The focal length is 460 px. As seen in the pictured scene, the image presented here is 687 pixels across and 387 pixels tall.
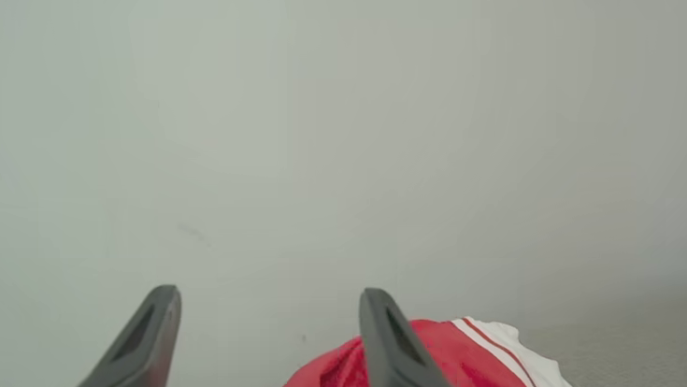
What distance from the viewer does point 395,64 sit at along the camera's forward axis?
2.052 ft

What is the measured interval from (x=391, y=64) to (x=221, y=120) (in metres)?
0.225

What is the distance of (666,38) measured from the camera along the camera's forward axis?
75.1 cm

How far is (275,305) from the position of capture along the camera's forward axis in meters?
0.630

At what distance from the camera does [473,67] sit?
66.1 cm

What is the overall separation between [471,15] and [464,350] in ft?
1.562

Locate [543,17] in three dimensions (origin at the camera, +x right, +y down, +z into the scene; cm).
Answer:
(25.7, -22.6, 68.1)

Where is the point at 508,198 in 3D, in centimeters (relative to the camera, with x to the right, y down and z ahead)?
(24.0, 1.1, 72.0)

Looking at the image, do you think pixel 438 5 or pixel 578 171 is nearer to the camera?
pixel 438 5

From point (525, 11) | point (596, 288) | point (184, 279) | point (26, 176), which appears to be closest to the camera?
point (26, 176)

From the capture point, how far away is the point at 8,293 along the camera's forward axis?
1.651 feet

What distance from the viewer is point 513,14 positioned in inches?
26.21

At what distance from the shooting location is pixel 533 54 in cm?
68.6

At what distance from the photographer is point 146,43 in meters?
0.521

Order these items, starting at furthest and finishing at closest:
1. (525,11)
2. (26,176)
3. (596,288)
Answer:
(596,288), (525,11), (26,176)

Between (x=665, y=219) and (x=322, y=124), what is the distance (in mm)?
610

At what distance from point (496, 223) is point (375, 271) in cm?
19.8

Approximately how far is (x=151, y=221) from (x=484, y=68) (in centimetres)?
47.8

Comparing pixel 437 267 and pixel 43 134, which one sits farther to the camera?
pixel 437 267

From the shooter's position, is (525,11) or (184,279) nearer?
(184,279)

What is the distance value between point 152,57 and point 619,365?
0.549 meters

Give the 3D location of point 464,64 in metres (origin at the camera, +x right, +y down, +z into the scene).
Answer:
(0.152, -0.164, 0.656)

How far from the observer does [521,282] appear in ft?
2.498
